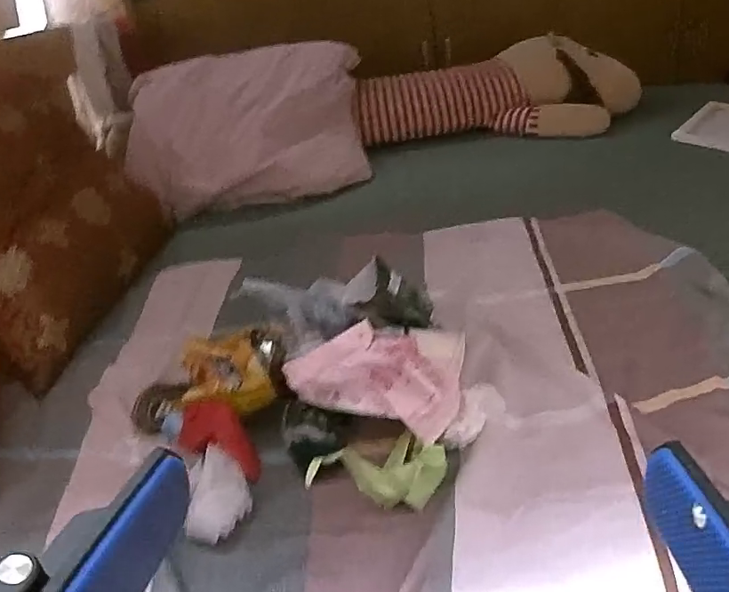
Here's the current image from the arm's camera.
Need the camera-distance difference: the yellow snack bag seen at 228,363 minus the striped blanket seen at 517,518. 118 millimetres more distance.
Need the camera-distance difference: the striped plush toy seen at 491,100 minus the green scrap seen at 406,478. 727 millimetres more distance.
Need the camera-distance difference: the pink pillow seen at 251,127 minus the white crumpled bag seen at 220,500. 625 millimetres more distance.
Range to the spot at 270,238? I'd estimate 863 millimetres.
Am I right that the spot at 522,546 is closer to the camera than the red wrapper seen at 220,434, or not? (yes/no) Yes
Work out which of the spot at 210,456 and the spot at 192,8 is closer to the camera. That's the spot at 210,456.
Looking at this photo, what's the depth of the spot at 314,511? About 412 millimetres.
What is the distance between the camera and the spot at 586,278? 611 millimetres, roughly.
